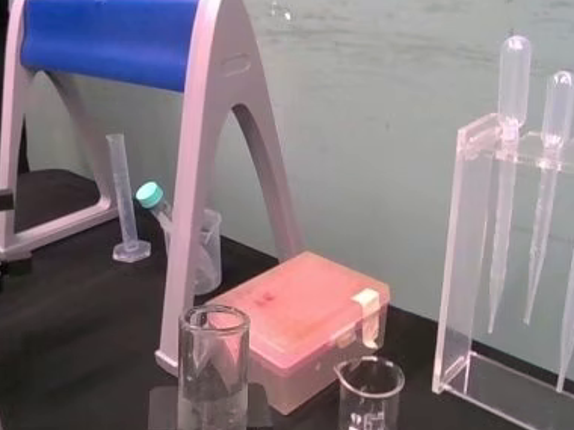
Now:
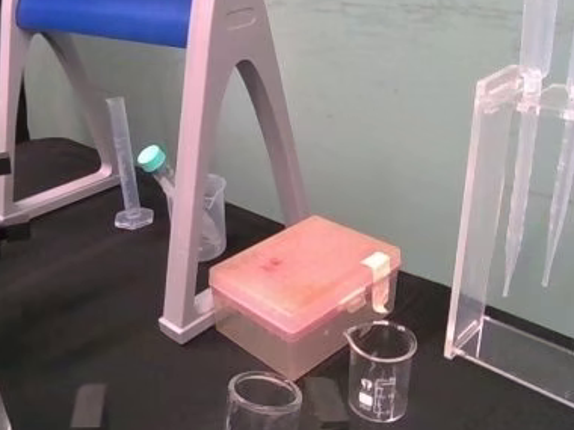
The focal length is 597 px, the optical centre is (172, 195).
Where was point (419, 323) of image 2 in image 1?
[407, 359]
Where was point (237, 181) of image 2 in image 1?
[233, 216]
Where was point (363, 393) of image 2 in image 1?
[352, 427]
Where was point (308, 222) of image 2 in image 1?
[301, 258]
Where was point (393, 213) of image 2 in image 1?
[386, 246]
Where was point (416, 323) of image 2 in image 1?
[404, 359]
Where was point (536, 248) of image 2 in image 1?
[525, 282]
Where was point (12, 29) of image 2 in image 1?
[16, 68]
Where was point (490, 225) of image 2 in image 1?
[474, 264]
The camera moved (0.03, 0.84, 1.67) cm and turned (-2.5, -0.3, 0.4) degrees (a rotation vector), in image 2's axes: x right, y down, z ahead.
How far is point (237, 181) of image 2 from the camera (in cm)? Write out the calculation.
Match in image 1: (233, 216)
Lens distortion: small
Without the rotation = (233, 216) rotated by (2.5, 0.3, -0.4) degrees = (236, 190)
Shift in y = 190 - 181 = 9 px, too small to triangulate
Estimated depth ≈ 102.8 cm
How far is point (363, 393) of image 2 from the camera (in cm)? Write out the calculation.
Match in image 1: (352, 427)
Lens distortion: small
Without the rotation = (352, 427) rotated by (2.5, 0.3, -0.4) degrees = (354, 397)
Shift in x = 354 - 363 = -9 px, too small to triangulate
Estimated depth ≈ 35.2 cm
